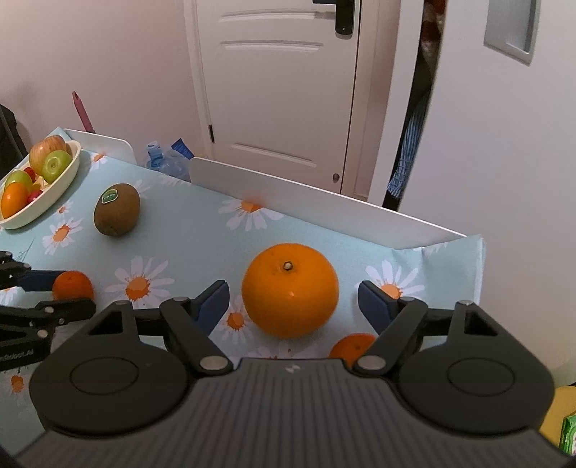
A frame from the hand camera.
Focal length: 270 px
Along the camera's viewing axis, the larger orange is 14.5 cm out.
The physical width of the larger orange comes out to 5.9 cm.
